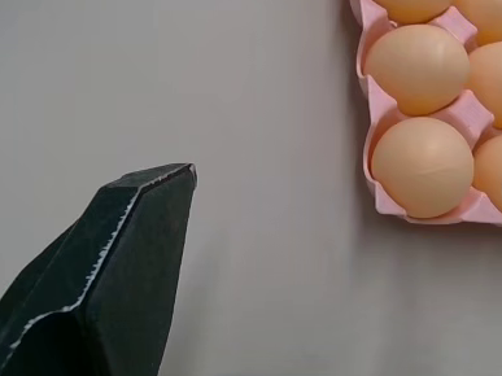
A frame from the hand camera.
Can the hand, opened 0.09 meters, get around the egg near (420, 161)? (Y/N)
Y
